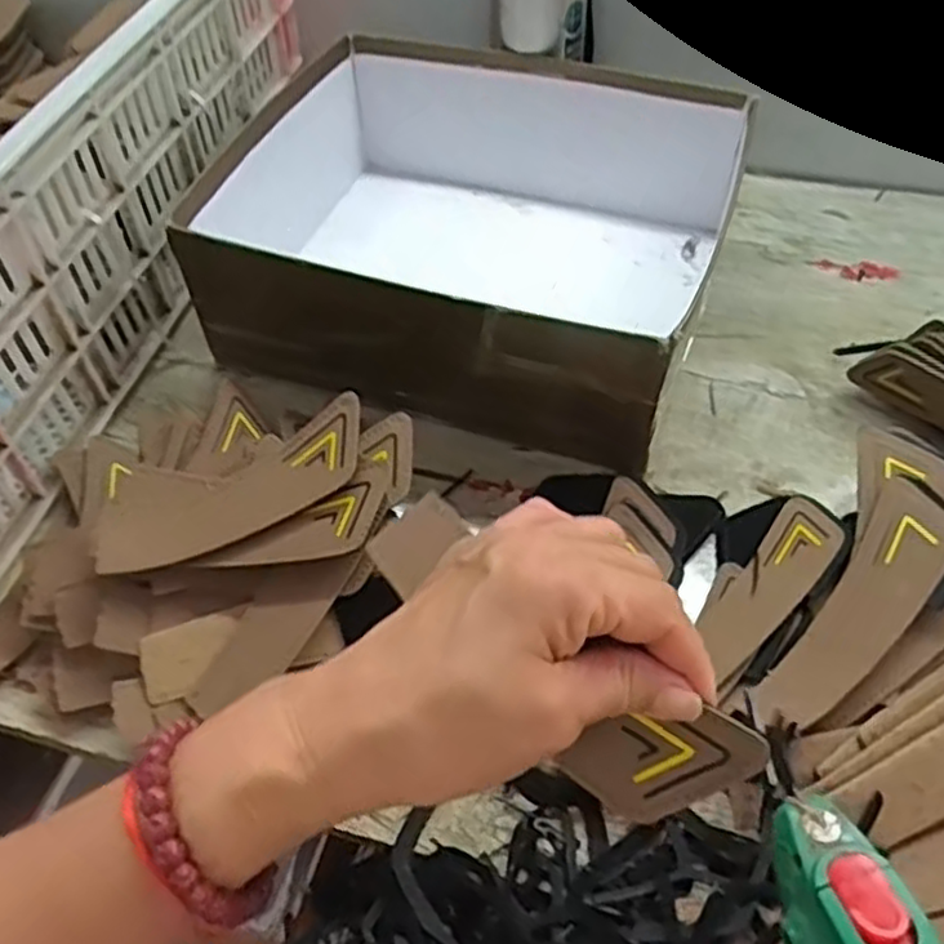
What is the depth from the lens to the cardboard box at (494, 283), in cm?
59.7
